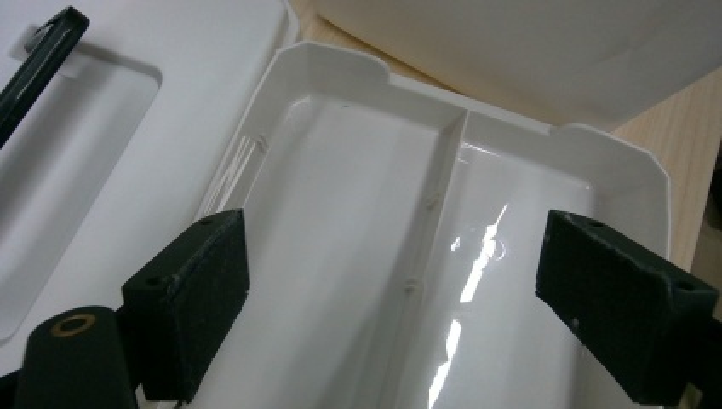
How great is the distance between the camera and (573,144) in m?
0.16

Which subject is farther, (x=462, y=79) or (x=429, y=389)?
(x=462, y=79)

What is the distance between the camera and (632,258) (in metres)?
0.07

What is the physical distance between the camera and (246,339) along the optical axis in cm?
14.5

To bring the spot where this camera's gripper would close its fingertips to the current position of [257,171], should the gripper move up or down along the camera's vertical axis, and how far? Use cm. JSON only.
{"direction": "up", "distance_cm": 2.1}

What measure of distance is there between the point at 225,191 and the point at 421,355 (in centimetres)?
10.2

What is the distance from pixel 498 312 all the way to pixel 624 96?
0.10 metres

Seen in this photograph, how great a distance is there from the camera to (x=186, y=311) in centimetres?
6.6

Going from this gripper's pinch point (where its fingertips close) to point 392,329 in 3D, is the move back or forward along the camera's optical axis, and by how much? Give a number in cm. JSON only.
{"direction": "forward", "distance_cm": 3.8}

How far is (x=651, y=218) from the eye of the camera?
15.0 cm

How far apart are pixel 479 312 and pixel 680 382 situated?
3.53 inches

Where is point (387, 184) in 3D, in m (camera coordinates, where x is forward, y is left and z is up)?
(0.168, -0.013, 0.009)

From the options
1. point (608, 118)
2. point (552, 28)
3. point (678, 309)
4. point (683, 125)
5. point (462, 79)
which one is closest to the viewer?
point (678, 309)

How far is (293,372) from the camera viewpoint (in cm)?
14.3

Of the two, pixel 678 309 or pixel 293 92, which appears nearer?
pixel 678 309

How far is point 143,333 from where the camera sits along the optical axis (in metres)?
0.06

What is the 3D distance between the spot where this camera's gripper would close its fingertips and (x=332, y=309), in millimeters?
57

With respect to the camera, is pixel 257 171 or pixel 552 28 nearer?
pixel 552 28

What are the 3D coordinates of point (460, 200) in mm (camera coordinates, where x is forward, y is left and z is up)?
(170, -47, 2)

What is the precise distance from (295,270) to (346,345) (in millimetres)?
37

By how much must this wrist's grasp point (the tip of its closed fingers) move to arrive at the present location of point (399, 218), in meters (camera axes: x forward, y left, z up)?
(0.052, -0.007, 0.000)

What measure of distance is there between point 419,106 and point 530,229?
7.6cm

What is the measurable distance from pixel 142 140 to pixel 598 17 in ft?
0.54

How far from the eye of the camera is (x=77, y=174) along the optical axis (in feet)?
0.45

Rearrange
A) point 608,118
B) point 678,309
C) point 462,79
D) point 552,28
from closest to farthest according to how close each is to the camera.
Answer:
1. point 678,309
2. point 552,28
3. point 608,118
4. point 462,79

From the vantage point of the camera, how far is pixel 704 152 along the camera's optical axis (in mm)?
194

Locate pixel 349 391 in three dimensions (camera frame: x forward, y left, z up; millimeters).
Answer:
(143, 4, -73)
